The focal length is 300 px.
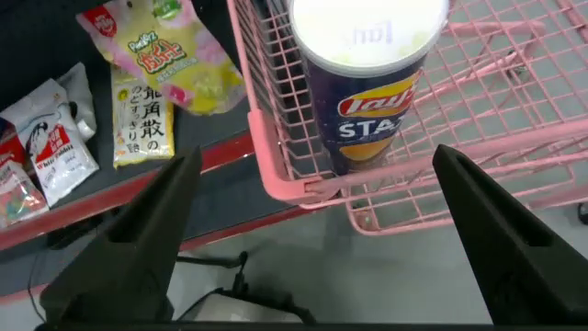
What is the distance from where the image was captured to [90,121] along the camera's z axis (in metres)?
0.603

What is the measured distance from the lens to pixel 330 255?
3.036ft

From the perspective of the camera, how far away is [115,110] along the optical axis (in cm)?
57.3

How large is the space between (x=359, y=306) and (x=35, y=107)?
36.32 inches

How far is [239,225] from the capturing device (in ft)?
3.061

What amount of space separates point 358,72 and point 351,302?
88.3cm

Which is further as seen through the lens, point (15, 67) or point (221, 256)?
point (221, 256)

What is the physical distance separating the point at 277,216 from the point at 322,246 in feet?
0.558

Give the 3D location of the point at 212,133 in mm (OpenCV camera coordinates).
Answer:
(-140, -55, 524)

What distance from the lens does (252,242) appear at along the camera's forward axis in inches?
39.65

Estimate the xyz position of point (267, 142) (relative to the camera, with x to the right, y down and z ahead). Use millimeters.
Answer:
(-20, -17, 232)

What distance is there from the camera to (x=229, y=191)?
95.3 cm

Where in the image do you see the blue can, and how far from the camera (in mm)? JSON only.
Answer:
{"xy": [367, 83], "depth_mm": 138}

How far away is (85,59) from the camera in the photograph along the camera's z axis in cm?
64.7

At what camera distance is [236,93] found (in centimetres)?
50.5

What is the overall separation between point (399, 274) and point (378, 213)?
7.03 inches

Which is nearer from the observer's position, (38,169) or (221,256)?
(38,169)
